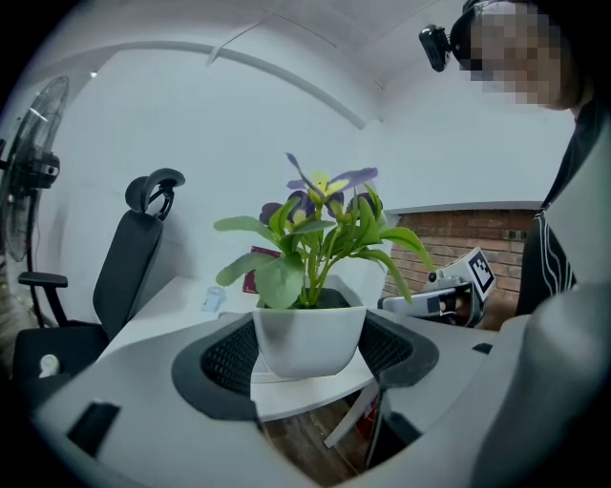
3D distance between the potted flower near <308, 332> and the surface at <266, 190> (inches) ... 27.9
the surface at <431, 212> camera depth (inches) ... 27.6
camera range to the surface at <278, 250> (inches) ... 28.5
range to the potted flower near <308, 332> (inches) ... 2.6
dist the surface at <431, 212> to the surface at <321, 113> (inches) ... 37.5
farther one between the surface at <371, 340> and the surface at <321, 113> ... surface at <321, 113>
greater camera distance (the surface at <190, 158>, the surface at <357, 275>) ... surface at <357, 275>
